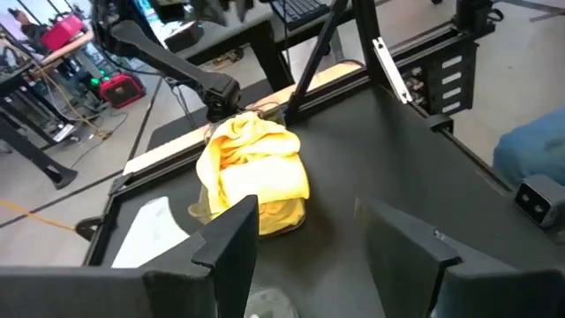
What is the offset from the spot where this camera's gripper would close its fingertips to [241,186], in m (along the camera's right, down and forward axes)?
(-0.071, 0.016, 0.291)

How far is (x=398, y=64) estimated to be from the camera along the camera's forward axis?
66.7 cm

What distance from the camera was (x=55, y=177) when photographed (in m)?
3.072

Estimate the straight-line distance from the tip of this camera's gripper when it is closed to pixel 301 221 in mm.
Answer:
368

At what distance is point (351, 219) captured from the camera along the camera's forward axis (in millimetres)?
441

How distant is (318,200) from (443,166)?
206 mm

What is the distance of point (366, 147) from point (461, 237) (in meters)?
0.226

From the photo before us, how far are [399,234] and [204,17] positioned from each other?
410 millimetres

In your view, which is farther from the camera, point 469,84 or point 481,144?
point 481,144

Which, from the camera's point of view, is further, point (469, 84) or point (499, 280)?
point (469, 84)

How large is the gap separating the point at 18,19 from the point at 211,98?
5.089 meters

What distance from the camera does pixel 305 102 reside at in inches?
27.80

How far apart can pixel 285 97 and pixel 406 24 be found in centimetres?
246.7

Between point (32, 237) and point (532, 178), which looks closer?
point (532, 178)

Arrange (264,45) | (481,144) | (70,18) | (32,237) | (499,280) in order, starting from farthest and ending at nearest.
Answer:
(70,18)
(32,237)
(481,144)
(264,45)
(499,280)

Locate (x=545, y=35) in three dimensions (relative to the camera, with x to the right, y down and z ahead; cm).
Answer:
(164.4, -79.7, 179.1)

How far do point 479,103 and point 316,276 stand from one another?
1661mm

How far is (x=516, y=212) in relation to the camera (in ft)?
1.166

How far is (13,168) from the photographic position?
4088mm

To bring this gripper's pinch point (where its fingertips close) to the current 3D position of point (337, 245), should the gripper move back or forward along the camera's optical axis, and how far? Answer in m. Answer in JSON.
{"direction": "forward", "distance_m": 0.310}

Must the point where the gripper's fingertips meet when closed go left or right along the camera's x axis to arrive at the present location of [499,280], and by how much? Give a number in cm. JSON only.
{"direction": "right", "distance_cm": 2.4}

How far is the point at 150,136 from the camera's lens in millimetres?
3108

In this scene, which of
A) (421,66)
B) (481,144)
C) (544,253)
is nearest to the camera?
(544,253)

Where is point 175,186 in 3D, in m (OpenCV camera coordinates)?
(-0.264, 0.060, 0.687)

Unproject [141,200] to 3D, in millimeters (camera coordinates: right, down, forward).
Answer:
(-352, 96, 699)

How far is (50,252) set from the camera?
2.264 meters

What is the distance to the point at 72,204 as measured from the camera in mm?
2706
